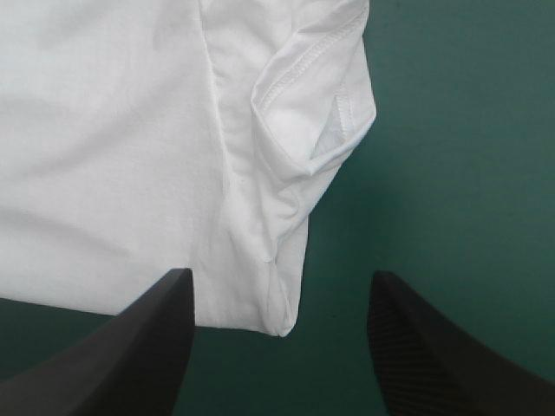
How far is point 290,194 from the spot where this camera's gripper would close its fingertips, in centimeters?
12.0

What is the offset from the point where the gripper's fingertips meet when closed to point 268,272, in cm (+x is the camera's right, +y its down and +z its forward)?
(-0.6, 1.6, 12.0)

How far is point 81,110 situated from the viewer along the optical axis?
25.2 centimetres

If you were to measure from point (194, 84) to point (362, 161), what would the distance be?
0.10 meters

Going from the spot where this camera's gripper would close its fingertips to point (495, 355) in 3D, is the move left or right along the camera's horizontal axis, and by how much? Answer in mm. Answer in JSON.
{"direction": "right", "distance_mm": 39}

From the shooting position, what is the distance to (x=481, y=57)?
0.23 meters

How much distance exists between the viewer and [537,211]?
23.1 centimetres

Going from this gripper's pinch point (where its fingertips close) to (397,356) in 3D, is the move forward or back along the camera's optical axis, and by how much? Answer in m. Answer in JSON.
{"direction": "back", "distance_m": 0.025}

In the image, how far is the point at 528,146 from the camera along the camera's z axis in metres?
0.23

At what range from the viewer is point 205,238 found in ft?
0.82

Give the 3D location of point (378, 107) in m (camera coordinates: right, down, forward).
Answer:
(0.056, -0.044, 0.236)

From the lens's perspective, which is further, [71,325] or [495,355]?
[71,325]

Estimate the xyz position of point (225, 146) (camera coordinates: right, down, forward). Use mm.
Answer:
(-29, -24, 244)

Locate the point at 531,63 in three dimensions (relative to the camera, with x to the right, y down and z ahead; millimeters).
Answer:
(131, -64, 222)

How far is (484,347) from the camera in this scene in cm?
8.2

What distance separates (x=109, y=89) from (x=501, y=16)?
215 millimetres

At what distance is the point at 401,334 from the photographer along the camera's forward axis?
0.311 ft

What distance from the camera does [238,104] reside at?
0.24 m

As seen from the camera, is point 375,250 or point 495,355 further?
point 375,250

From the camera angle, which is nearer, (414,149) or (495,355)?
(495,355)

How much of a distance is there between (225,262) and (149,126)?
0.09m

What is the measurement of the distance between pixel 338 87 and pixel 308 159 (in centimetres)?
4.3

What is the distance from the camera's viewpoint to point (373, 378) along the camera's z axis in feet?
0.84

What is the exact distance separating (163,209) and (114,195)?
0.03 meters

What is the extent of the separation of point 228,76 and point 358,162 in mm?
87
